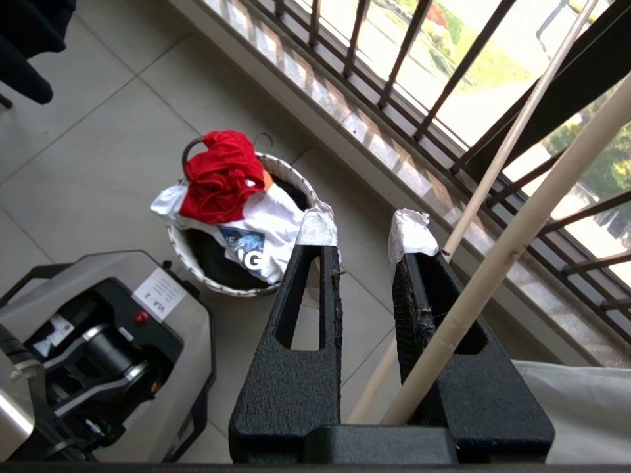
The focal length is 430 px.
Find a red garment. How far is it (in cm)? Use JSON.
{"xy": [221, 168], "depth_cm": 96.8}
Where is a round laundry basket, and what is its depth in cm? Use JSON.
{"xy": [280, 169], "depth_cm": 108.8}
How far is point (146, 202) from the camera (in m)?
1.372
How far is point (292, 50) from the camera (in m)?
1.198
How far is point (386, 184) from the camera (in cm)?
124.3
